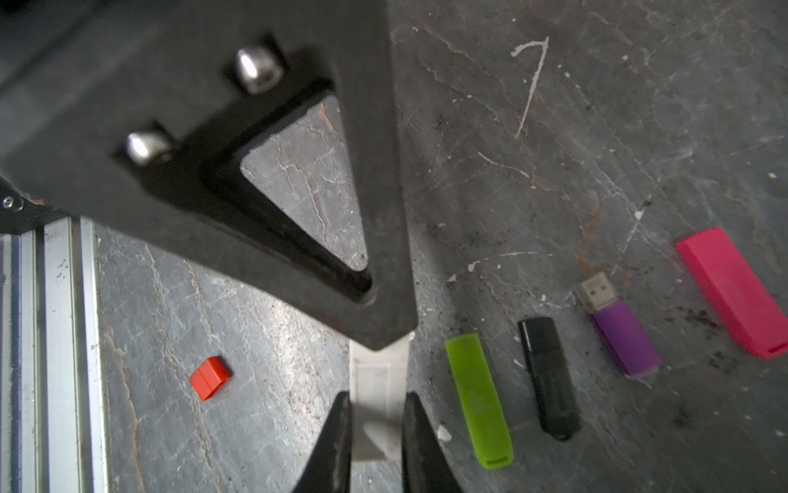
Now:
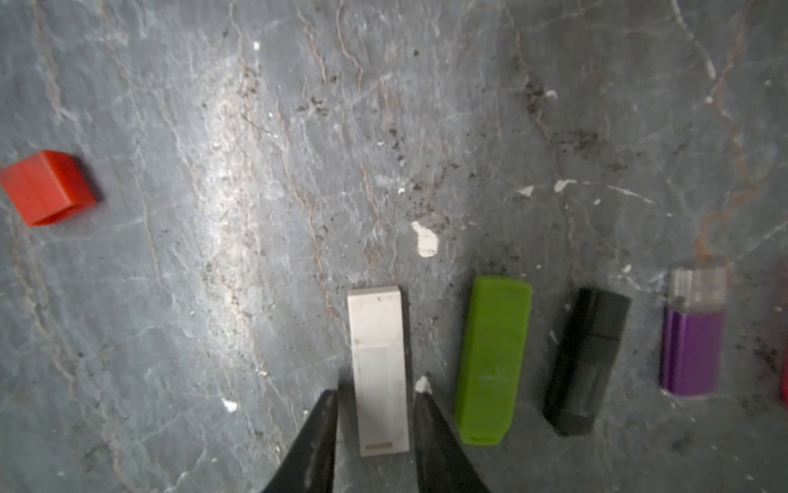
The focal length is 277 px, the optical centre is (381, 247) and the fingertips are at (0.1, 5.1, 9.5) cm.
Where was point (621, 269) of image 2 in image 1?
[539, 299]
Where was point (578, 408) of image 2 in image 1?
[556, 411]
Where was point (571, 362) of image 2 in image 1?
[533, 376]
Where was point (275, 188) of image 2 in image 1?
[315, 334]
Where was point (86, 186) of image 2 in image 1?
[225, 369]
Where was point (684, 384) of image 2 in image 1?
[630, 364]
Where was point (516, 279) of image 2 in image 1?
[470, 333]
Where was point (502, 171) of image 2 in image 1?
[433, 274]
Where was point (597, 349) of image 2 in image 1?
[544, 360]
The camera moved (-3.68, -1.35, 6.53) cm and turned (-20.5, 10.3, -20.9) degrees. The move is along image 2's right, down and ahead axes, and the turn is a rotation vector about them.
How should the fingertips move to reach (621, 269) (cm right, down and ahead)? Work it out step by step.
In image 1: (539, 299)
Lens distortion: small
Without the rotation = (539, 299) rotated by (20.5, -10.3, 20.9) degrees = (467, 240)
Shift in x = 467 - 621 = -154 px
Pixels from centre = 467 - 381 = 86 px
Depth = (focal length × move right - pixels from centre × move ahead) / shift = (277 × (-3.68) - 86 × 6.53) / (-154) = (-1019.36 - 561.58) / (-154) = -1580.94 / (-154) = 10.3 cm
Right of the camera = (x - centre x) × depth / focal length = (621 - 381) × 10.3 / 277 = 8.9 cm
Down from the camera = (y - centre y) × depth / focal length = (269 - 247) × 10.3 / 277 = 0.8 cm
From the fingertips = (right, down, depth) - fingertips = (8.9, 0.8, 10.3) - (0.1, 5.1, 9.5) = (8.8, -4.3, 0.8) cm
Between the fingers? no
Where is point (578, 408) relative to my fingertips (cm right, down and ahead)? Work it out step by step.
In image 1: (556, 411)
Lens distortion: small
Without the rotation = (556, 411) rotated by (20.5, -10.3, 20.9) degrees = (436, 323)
Shift in x = 436 - 578 = -142 px
Pixels from centre = 436 - 381 = 55 px
Depth = (focal length × move right - pixels from centre × move ahead) / shift = (277 × (-3.68) - 55 × 6.53) / (-142) = (-1019.36 - 359.15) / (-142) = -1378.51 / (-142) = 9.7 cm
Right of the camera ≈ 7.0 cm
Down from the camera ≈ 5.3 cm
From the fingertips = (right, down, depth) - fingertips = (7.0, 5.3, 9.7) - (0.1, 5.1, 9.5) = (6.9, 0.2, 0.2) cm
Between the fingers? no
